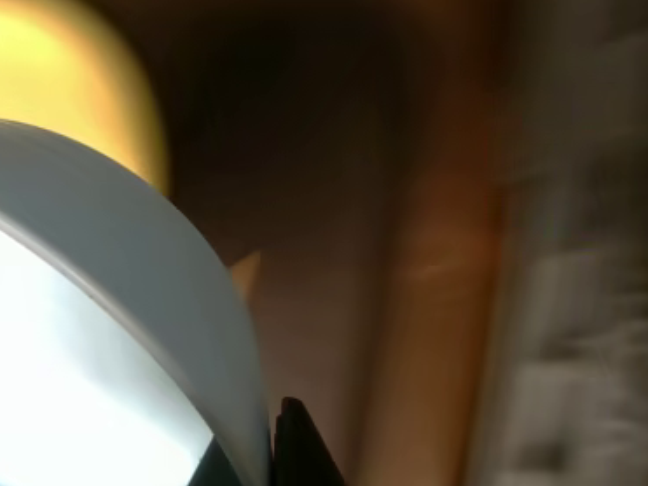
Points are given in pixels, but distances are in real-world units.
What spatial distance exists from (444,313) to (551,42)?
0.443 feet

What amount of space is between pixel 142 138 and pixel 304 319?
112 millimetres

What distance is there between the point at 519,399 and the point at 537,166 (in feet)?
0.349

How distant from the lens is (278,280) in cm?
26.6

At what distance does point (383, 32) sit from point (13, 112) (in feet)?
0.586

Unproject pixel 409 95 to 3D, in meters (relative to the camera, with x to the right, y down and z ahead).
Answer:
(0.039, -0.069, 0.273)

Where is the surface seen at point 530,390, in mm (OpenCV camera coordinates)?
(92, 67, 269)

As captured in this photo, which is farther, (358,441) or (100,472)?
(358,441)

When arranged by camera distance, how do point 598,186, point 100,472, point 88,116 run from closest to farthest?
point 100,472
point 88,116
point 598,186

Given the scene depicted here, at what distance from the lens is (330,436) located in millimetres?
266

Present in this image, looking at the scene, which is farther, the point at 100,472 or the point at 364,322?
the point at 364,322

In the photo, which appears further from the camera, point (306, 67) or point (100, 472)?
point (306, 67)

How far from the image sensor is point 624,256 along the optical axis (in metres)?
0.270

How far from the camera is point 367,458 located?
0.873ft

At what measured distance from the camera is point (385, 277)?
10.59 inches

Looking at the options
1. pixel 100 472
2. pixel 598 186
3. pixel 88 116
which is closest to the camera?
pixel 100 472

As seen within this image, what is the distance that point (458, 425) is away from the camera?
26.8cm

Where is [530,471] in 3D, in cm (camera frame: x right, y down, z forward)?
(9.1, 10.3, 26.7)

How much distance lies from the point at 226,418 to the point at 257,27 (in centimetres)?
23.4

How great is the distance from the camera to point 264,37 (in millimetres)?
269

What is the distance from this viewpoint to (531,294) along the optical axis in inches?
10.67

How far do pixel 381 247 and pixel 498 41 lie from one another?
11.1 cm

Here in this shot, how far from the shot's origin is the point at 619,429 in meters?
0.266
